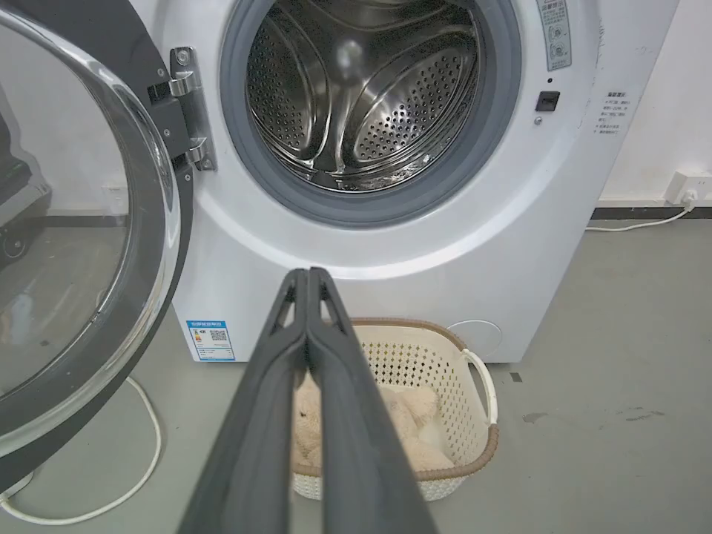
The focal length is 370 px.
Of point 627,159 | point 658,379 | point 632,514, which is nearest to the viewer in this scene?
point 632,514

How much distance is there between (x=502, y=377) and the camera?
2.343 ft

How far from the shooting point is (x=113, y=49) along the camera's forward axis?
0.280 meters

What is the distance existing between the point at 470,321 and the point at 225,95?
495 millimetres

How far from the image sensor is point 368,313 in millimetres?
600

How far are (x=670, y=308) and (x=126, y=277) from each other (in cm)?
108.0

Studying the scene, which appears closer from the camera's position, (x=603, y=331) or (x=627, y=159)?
(x=603, y=331)

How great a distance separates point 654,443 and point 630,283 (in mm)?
438

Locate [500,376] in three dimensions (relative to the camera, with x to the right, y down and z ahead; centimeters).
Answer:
(27.0, 20.7, 71.7)

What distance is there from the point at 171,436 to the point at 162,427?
0.090 feet

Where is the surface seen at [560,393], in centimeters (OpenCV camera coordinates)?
(36.7, 22.9, 69.2)

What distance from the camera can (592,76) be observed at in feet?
1.326

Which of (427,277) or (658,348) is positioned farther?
(658,348)

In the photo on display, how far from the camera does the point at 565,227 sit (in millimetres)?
512

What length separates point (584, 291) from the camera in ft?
2.989

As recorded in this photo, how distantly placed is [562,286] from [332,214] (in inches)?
26.69

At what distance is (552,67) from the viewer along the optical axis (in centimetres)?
40.6

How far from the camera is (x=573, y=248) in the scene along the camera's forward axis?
21.06 inches

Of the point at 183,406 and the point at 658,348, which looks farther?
the point at 658,348

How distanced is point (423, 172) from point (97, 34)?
0.387 metres

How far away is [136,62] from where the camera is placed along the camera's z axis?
1.003ft

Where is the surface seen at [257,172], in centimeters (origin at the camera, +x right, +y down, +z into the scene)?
(-12.7, -12.2, 45.9)

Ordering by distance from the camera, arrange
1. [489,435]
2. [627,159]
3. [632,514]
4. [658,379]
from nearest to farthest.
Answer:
[489,435] → [632,514] → [658,379] → [627,159]
